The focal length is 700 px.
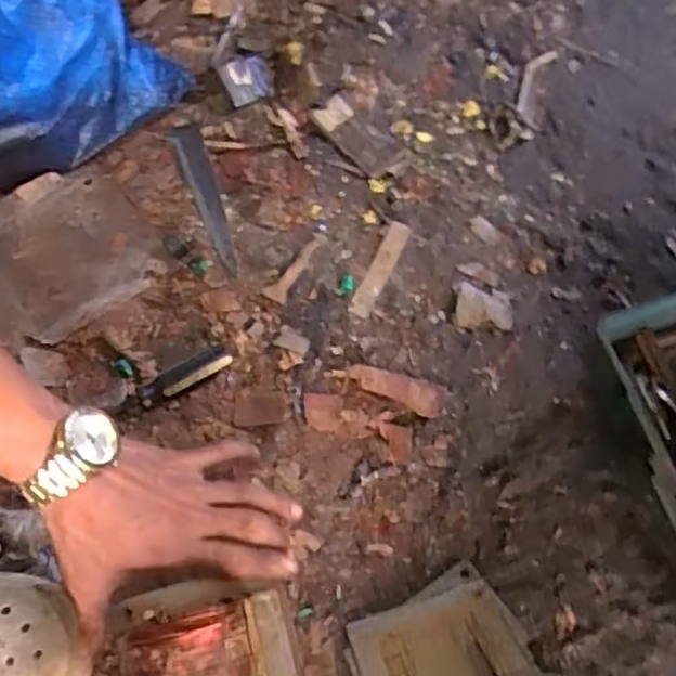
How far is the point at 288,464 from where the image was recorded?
1.933ft

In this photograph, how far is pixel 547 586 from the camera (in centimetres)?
54.7

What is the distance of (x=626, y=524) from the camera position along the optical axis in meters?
0.56

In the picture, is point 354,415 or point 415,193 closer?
point 354,415

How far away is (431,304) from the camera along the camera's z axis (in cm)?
65.3

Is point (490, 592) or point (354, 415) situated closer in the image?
point (490, 592)

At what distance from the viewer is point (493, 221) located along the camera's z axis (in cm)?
68.6

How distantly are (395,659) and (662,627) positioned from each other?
20.7cm

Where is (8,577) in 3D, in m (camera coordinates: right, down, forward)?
(-0.248, 0.180, 0.523)

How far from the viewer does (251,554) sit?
0.47 meters

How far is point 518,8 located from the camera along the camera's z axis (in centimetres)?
81.2

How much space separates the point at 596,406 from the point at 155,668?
41.0cm

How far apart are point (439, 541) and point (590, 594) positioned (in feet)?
0.40

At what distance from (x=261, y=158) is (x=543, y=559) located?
1.520 ft

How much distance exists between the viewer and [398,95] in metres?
0.75

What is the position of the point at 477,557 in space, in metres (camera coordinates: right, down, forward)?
(0.112, 0.177, 0.560)

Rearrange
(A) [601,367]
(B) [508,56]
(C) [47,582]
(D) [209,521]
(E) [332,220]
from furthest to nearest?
(B) [508,56] → (E) [332,220] → (A) [601,367] → (C) [47,582] → (D) [209,521]

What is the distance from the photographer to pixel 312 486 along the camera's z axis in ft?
1.92

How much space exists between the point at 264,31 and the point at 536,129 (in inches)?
12.62

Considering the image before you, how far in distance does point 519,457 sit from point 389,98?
16.05 inches

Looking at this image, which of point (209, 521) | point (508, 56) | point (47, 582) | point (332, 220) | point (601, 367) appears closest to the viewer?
point (209, 521)

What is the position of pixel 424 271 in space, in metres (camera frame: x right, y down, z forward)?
(0.082, -0.063, 0.663)

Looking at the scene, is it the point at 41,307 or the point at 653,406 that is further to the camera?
the point at 41,307
